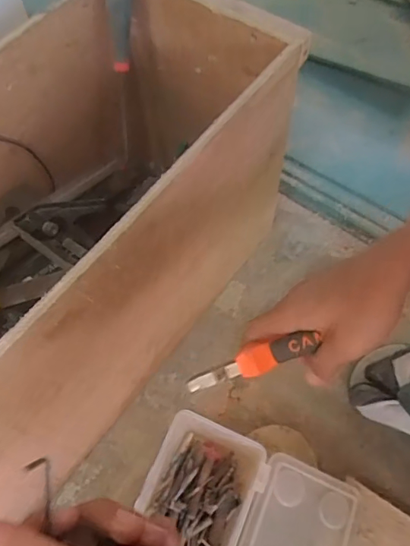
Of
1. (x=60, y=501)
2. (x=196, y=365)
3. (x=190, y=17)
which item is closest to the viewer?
(x=190, y=17)

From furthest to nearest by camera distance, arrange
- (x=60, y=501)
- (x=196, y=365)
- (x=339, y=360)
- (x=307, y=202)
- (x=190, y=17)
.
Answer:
(x=307, y=202)
(x=196, y=365)
(x=60, y=501)
(x=190, y=17)
(x=339, y=360)

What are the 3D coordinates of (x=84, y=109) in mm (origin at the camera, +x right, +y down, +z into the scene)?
(-136, -185, 545)

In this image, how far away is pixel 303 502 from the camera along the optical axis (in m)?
0.473

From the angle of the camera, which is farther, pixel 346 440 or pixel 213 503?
pixel 346 440

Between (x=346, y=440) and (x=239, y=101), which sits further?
(x=346, y=440)

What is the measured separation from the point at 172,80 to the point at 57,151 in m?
0.153

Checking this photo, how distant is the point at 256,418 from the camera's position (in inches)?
21.73

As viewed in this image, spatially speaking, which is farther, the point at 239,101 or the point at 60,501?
the point at 60,501

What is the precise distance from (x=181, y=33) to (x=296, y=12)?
47.1 centimetres

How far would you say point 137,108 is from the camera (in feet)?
2.064

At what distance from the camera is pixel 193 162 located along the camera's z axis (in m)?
0.352

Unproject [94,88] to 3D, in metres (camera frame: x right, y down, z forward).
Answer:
(-0.125, -0.208, 0.543)

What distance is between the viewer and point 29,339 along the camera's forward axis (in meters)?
0.302

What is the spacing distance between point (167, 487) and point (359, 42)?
2.373ft

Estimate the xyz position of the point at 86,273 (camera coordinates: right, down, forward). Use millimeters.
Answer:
(-77, 0, 313)

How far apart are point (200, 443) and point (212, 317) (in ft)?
0.518

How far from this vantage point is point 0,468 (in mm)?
379

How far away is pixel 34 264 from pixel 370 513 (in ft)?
1.373

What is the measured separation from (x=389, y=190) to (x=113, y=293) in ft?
1.471

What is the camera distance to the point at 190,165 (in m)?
0.350

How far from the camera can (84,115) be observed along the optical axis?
0.550 metres

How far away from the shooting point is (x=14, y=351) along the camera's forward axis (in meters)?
0.295
